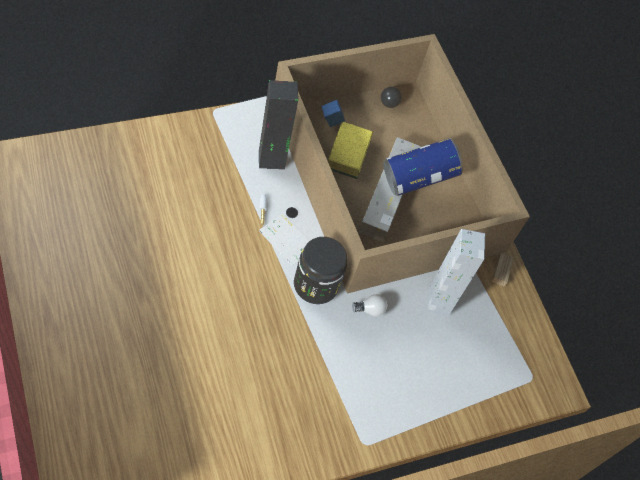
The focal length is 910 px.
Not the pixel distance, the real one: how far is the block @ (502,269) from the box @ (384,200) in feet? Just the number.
0.8
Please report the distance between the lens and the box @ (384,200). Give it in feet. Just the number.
5.1
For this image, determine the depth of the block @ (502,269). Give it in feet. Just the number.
5.1
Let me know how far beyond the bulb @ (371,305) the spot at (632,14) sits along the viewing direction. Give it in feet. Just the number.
5.4
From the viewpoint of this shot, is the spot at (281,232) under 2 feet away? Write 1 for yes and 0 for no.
0
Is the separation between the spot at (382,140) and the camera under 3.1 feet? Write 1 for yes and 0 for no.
0
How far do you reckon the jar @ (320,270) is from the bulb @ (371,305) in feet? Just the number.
0.4
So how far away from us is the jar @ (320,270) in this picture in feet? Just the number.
4.6
